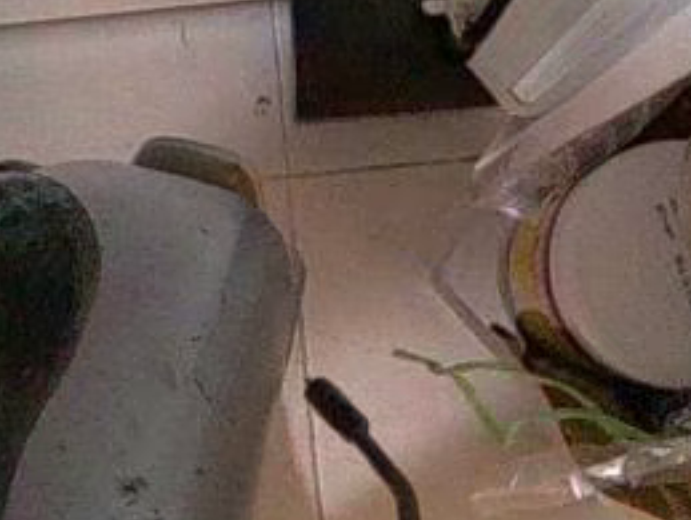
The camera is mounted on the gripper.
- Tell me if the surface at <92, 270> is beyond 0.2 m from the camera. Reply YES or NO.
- NO
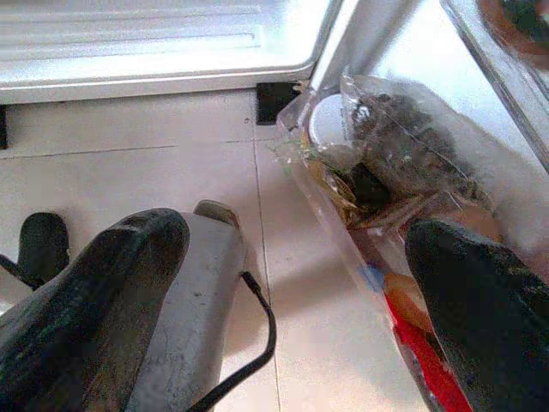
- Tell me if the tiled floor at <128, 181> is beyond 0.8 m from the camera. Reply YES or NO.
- NO
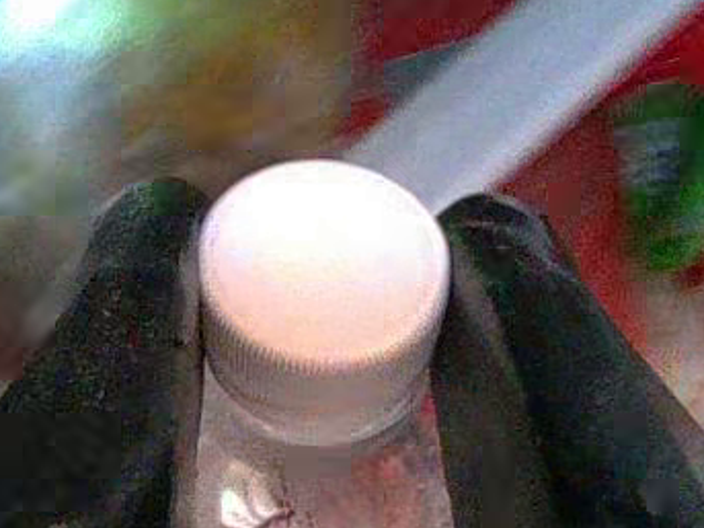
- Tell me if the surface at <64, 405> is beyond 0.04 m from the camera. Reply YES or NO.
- YES
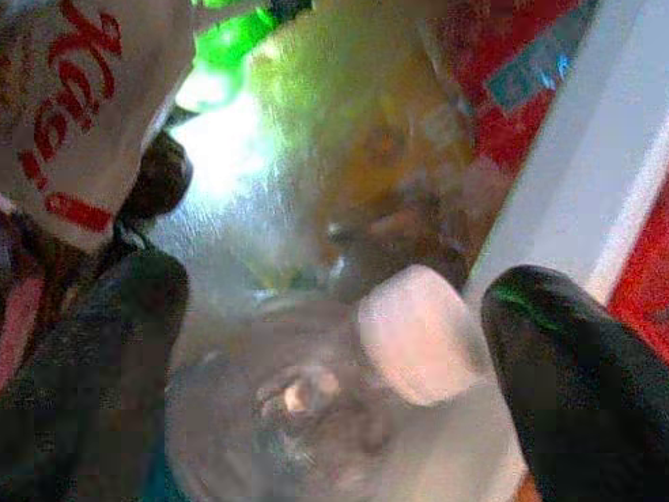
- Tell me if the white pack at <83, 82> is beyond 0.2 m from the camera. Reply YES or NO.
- YES
